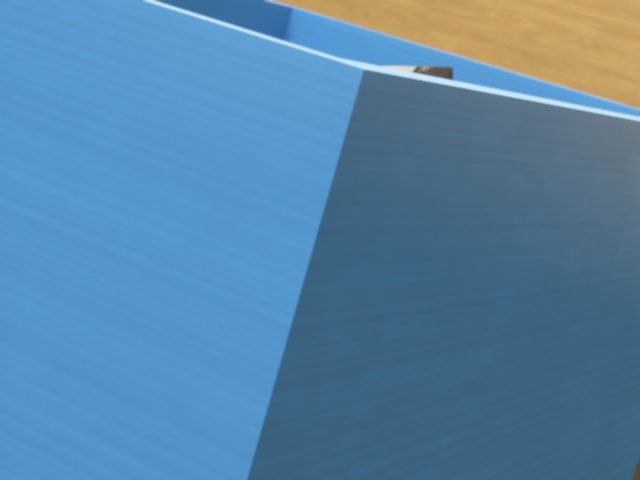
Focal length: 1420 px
### I want to know how far point [535, 165] is from the camera.
13.0 in

### I want to know how far point [83, 239] is from the camera.
10.7 in

### I want to know how far point [323, 234] is from the camera.
9.8 in

### I want to know how far point [198, 395] is from the camera.
10.2 in

### I want to know how far point [423, 217] is from the camera.
11.2 in

### I want to know how far point [395, 40] is from the camera.
22.0 in

### How far does point [164, 131] lie from the point of view of this shot?
10.3 in

### Could you work out the distance between point [535, 165] and point [83, 239]?
4.5 in

